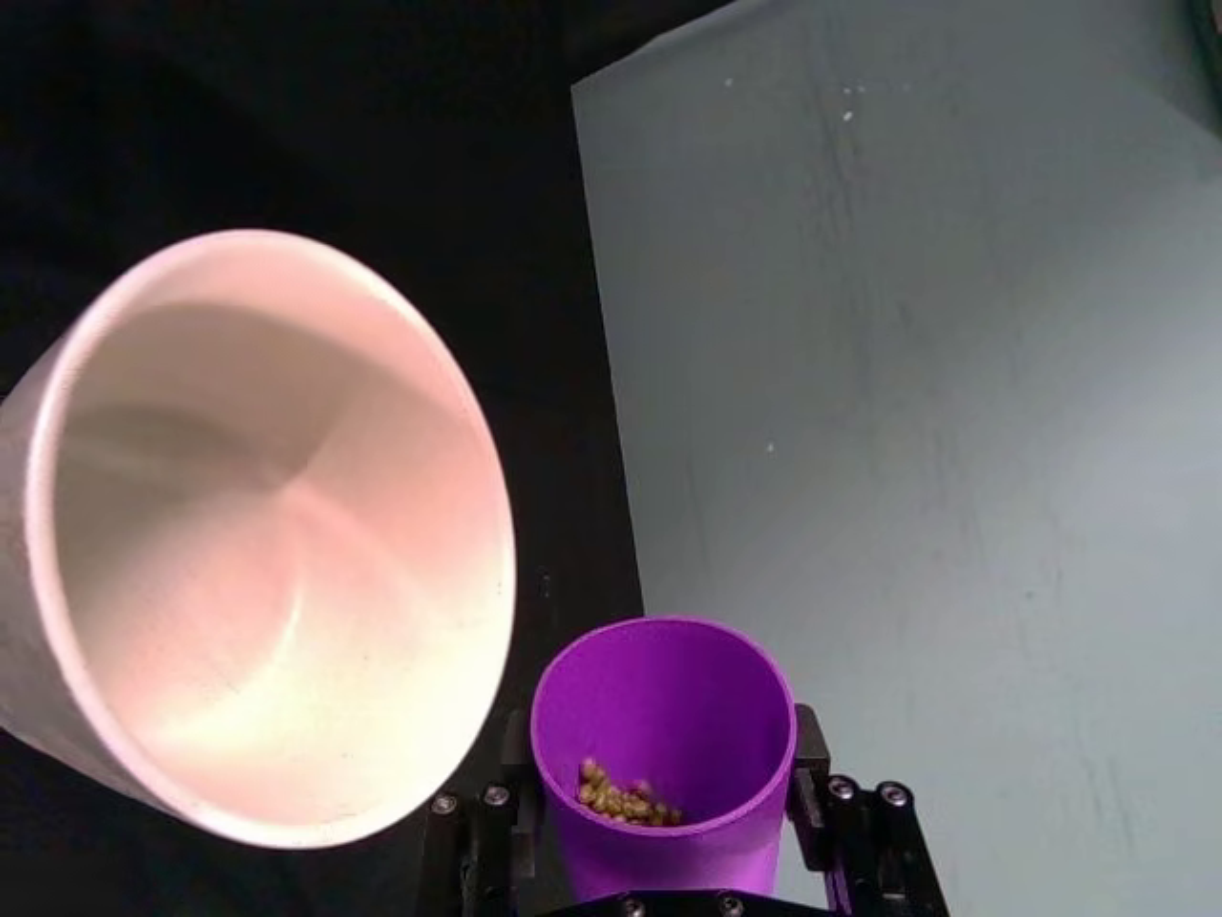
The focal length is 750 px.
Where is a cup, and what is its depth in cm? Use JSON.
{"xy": [256, 530], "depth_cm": 22.6}
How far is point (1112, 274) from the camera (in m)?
0.650
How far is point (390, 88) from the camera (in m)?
0.347
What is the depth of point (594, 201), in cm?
86.8
